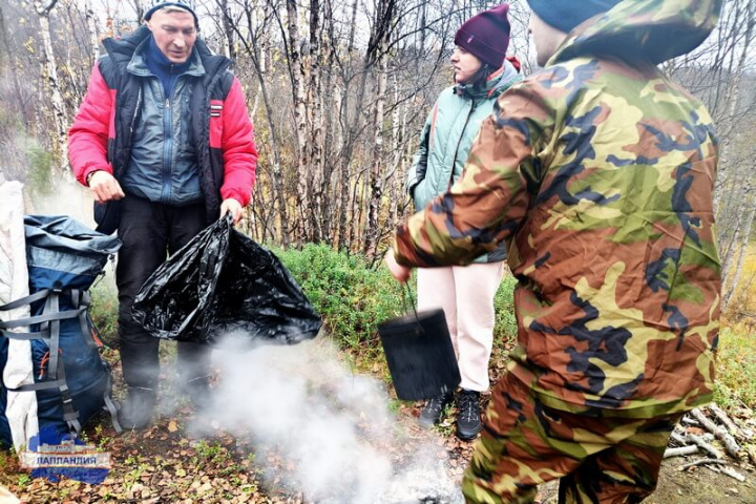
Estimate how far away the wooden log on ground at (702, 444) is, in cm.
273.6
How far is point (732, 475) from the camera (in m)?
2.565
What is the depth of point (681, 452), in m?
2.682
